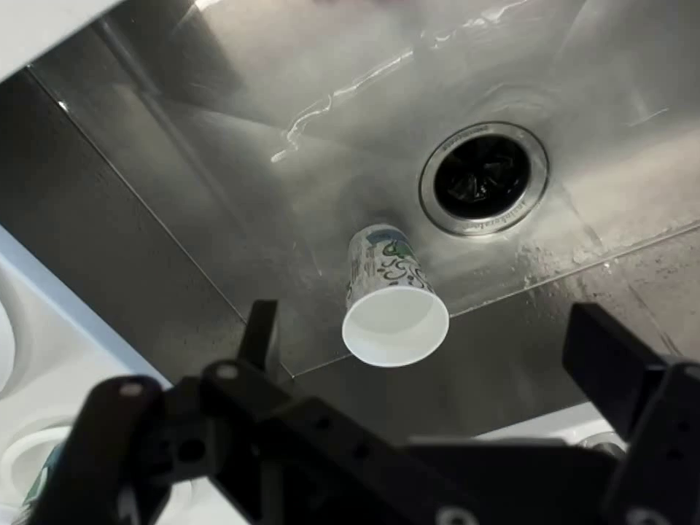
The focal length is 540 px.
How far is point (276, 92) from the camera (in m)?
0.430
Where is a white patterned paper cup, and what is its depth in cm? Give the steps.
Position in the image: (395, 323)
Endpoints: (343, 322), (424, 275)
Size in pixels = √((424 - 343)² + (322 - 275)²) = 94 px
Physical size ≈ 7.6 cm
Distance = focal length × physical size / size in pixels = 540 × 7.6 / 94 = 43.7 cm
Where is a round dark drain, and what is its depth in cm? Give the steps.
Position in the image: (483, 172)
Endpoints: (434, 193), (528, 161)
Size in pixels = √((528 - 434)² + (193 - 161)²) = 99 px
Physical size ≈ 8.5 cm
Distance = focal length × physical size / size in pixels = 540 × 8.5 / 99 = 46.4 cm
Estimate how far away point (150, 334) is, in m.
0.420
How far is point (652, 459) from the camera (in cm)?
8.3
